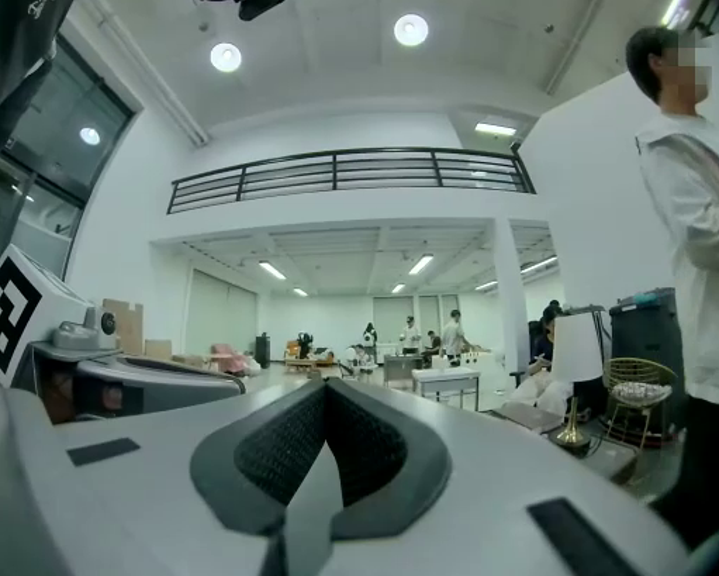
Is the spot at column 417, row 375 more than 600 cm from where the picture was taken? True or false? False.
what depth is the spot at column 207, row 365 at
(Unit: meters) 3.627 m.
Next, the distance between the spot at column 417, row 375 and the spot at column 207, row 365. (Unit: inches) 157.6 in.
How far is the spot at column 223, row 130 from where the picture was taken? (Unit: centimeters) 316.6 cm.
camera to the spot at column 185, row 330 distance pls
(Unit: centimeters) 331.7 cm.
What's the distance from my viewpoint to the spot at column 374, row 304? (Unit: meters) 6.298 m.
